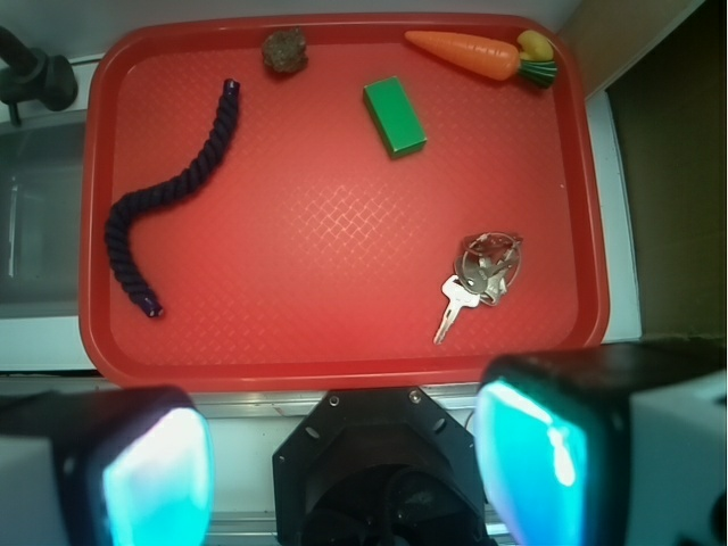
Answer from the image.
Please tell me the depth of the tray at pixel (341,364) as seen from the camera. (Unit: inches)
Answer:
10.8 in
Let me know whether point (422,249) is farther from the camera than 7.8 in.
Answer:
Yes
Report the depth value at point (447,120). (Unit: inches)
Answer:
11.5 in
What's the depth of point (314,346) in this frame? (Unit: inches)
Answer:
10.9 in
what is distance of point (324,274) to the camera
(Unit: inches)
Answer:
11.1 in
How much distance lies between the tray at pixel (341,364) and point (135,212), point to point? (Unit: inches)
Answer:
7.5 in
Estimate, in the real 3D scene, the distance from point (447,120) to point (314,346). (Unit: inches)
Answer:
8.0 in
